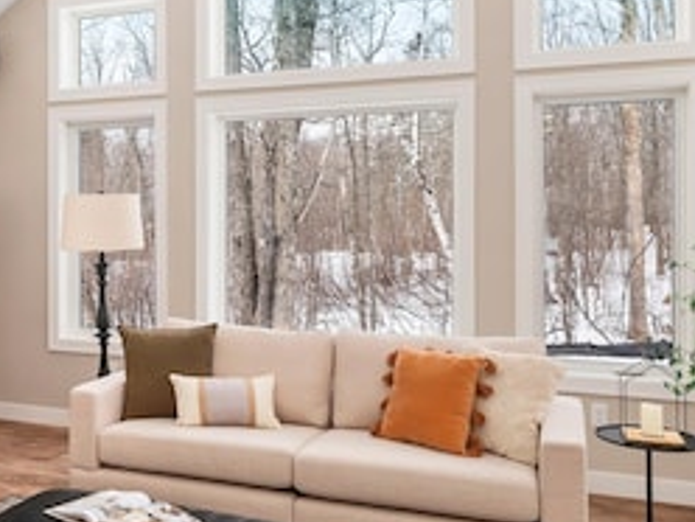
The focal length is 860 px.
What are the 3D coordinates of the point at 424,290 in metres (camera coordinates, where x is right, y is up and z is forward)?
(0.38, -0.15, 4.98)

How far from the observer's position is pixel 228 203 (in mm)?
5185

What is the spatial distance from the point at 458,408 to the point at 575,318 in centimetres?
144

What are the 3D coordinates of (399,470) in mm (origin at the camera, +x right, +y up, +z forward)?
(161, -773, 3370)

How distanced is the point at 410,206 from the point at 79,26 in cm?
245

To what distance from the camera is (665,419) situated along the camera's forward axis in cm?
462

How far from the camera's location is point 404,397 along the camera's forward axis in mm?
3661

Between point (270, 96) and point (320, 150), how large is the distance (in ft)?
1.42

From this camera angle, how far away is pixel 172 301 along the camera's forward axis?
5130mm

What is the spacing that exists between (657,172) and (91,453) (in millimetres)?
3078

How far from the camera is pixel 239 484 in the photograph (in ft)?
11.7

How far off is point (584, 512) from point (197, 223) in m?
2.69

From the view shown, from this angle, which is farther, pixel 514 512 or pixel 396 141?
pixel 396 141

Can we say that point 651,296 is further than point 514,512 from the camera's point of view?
Yes

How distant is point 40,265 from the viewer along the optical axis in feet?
17.6

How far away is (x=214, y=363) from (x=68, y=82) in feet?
7.82

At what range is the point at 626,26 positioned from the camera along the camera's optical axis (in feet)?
15.0

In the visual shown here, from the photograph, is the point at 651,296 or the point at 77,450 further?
the point at 651,296

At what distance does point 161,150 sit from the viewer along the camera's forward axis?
201 inches

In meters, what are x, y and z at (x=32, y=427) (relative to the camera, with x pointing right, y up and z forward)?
(-2.06, -1.09, 5.36)

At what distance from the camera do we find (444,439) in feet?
11.6
